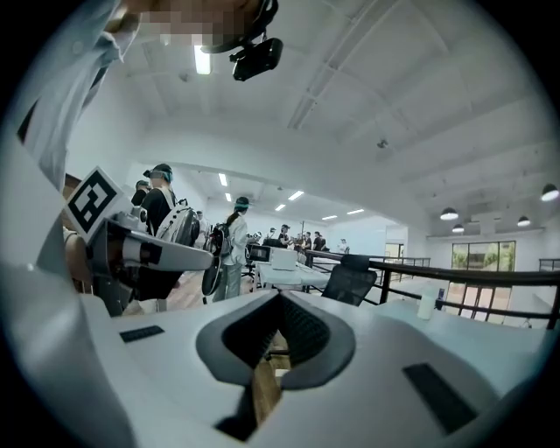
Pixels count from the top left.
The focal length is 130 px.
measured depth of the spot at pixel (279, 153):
2.26 metres
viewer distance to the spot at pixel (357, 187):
2.77 metres
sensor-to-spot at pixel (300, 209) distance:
5.17 metres
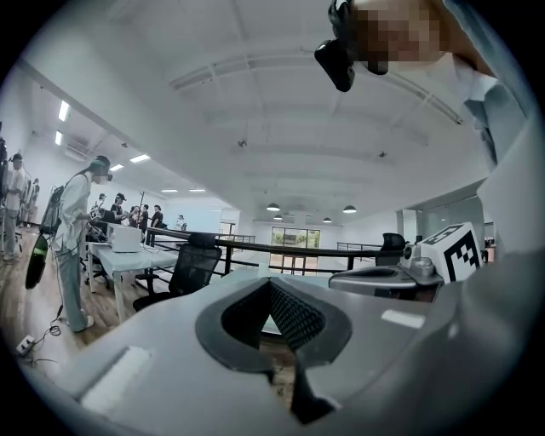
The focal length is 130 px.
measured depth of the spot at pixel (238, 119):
2.52 metres
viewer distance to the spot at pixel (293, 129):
2.80 metres
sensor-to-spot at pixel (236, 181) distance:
4.65 metres
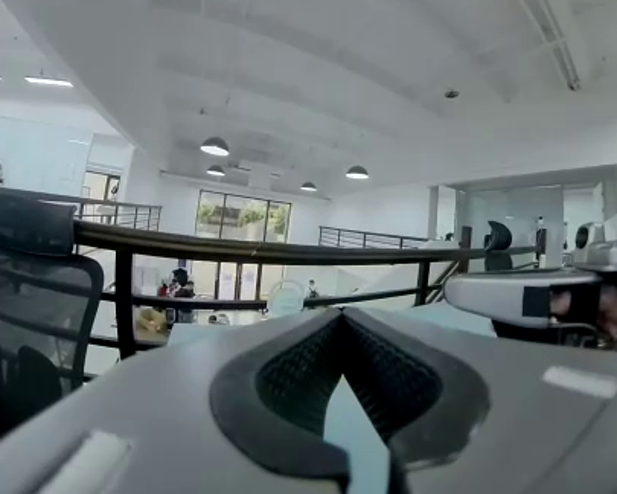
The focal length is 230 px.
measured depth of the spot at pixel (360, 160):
6.18 metres
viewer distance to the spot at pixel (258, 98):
3.96 metres
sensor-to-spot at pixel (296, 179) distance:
6.52 metres
